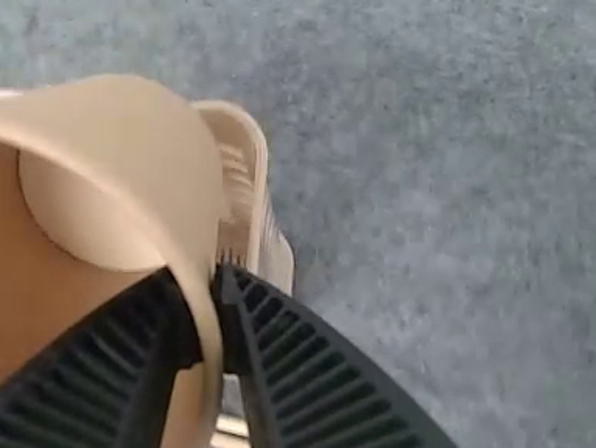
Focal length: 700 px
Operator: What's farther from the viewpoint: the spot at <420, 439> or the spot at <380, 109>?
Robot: The spot at <380, 109> is deeper.
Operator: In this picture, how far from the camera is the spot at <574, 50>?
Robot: I'd estimate 0.359 m.
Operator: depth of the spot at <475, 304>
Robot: It's roughly 0.333 m from the lens.
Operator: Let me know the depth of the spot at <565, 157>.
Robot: The depth is 0.346 m.
